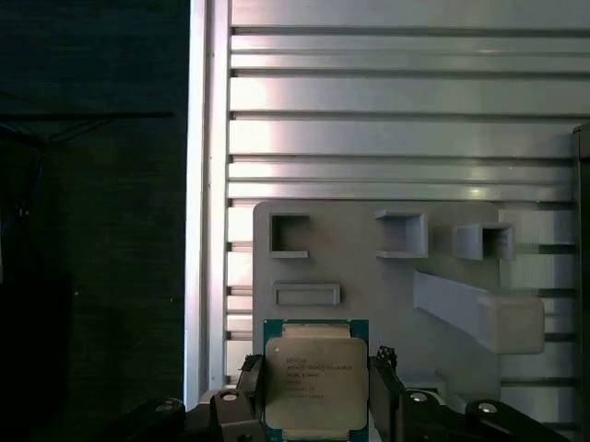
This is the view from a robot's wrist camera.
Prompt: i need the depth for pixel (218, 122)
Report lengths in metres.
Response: 0.333

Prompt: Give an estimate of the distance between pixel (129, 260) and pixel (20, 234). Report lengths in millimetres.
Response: 359

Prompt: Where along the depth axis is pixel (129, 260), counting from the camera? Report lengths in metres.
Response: 1.176

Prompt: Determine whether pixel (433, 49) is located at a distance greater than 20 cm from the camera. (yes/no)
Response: Yes.

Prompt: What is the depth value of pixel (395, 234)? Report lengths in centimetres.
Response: 32.2

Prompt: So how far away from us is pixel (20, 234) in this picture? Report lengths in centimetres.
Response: 116.4

